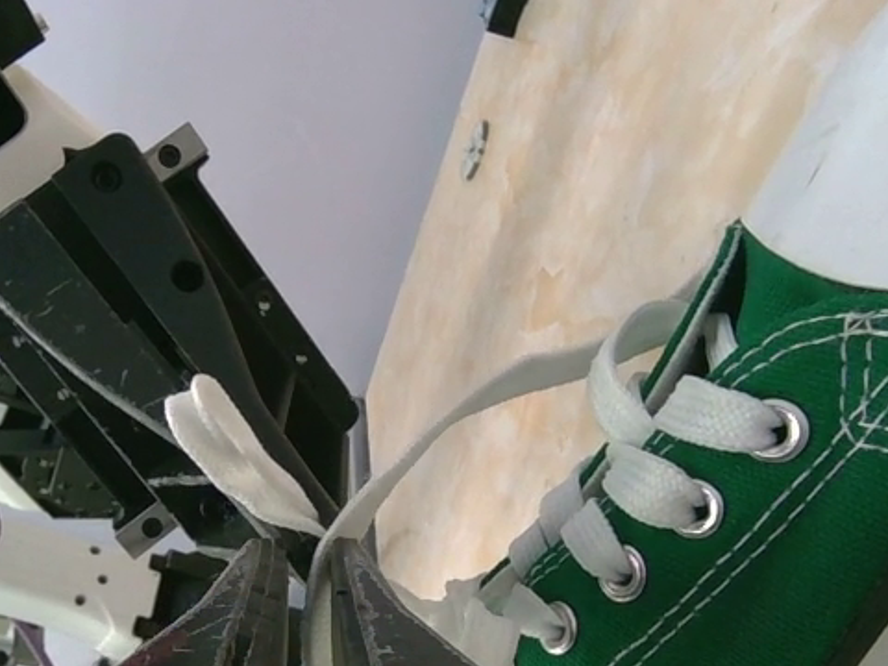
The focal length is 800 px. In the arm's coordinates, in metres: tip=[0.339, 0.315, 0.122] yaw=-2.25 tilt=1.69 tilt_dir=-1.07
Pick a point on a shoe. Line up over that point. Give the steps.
Shoe: at (818, 546)
Going straight down, the gripper lands at: (528, 608)
Error right in the picture: about 0.040 m
Error up in the picture: about -0.024 m, ignoring height (the point only appears above the landing spot because of the viewpoint)
Picture right, in the arm's axes = (cos(yaw), sin(yaw)) = (cos(-2.25), sin(-2.25)) = (-0.628, -0.778)
Picture up, in the arm's axes = (-sin(yaw), cos(yaw)) = (0.778, -0.628)
Move = error right * picture right + error up * picture up = 0.040 * (-0.628, -0.778) + (-0.024) * (0.778, -0.628) = (-0.044, -0.016) m
New position = tip + move = (0.339, 0.315) + (-0.044, -0.016) = (0.295, 0.299) m
Length of the move = sqrt((-0.044)^2 + (-0.016)^2) = 0.047 m
Lined up to begin with (within 0.02 m)? 0.047 >= 0.02, so no
